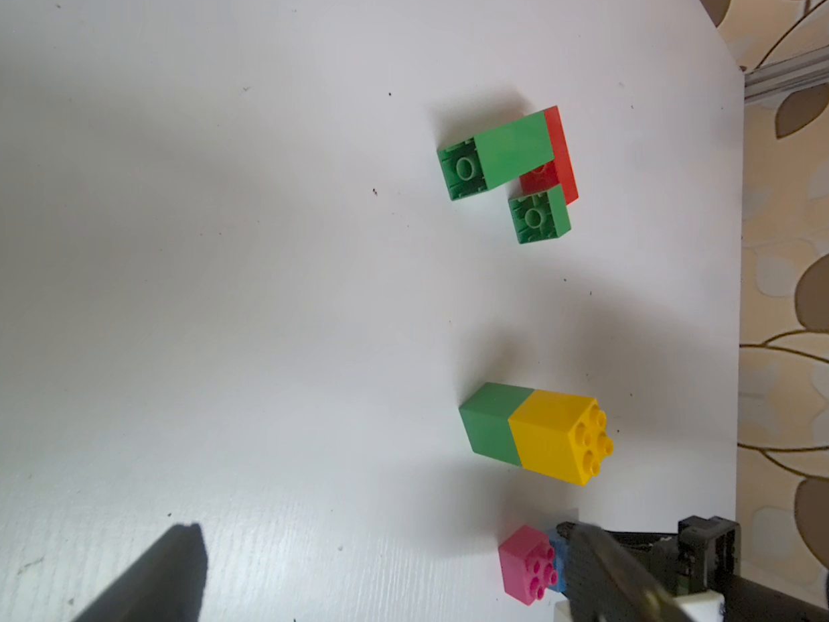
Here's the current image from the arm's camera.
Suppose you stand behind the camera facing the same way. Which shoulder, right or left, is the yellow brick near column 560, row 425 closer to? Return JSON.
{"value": "right"}
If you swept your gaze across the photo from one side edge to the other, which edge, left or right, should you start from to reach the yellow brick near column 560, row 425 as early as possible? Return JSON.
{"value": "right"}
